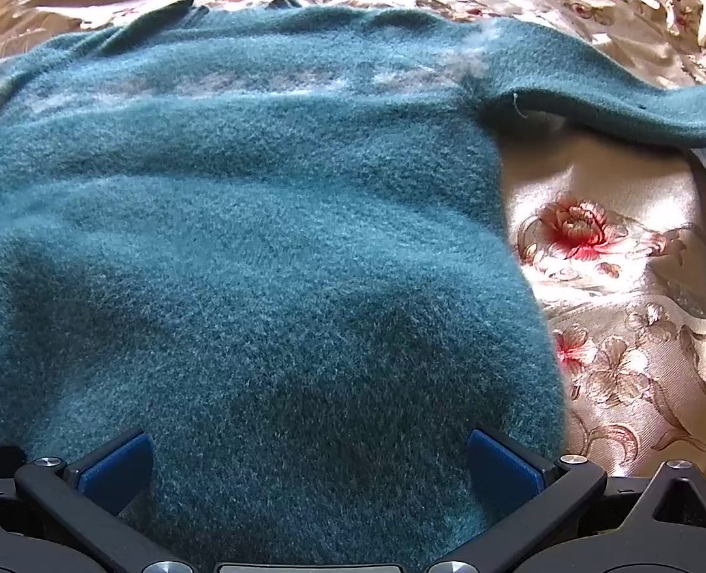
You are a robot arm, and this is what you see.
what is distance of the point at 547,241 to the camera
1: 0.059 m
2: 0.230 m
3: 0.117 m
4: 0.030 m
2
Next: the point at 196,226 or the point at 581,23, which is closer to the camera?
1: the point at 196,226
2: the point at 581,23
1
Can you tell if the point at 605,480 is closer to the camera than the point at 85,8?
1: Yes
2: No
1
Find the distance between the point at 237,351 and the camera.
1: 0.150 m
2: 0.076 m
1
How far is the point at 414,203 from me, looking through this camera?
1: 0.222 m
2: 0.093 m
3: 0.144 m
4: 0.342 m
1
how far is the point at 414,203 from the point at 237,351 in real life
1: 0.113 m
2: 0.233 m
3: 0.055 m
1
